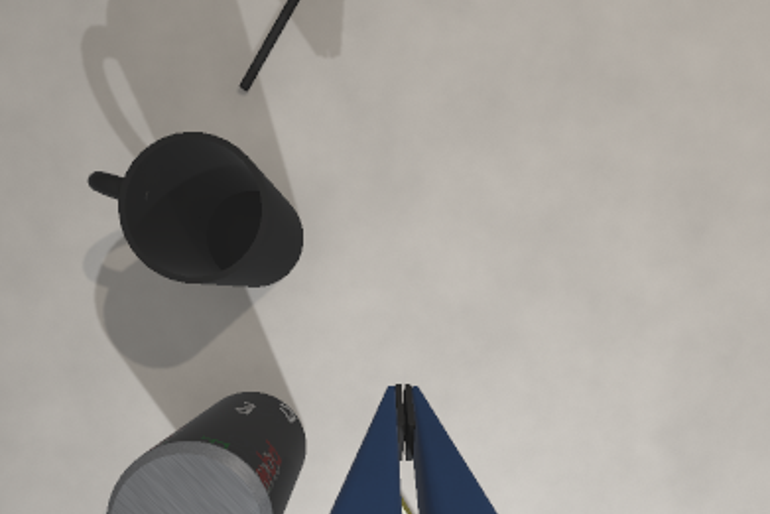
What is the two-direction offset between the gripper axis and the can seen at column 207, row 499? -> The move is 8.1 centimetres to the left and 6.5 centimetres down.
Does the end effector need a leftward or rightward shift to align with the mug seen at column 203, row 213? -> Pretty sure it's left.
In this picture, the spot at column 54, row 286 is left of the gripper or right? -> It's left for the spot at column 54, row 286.
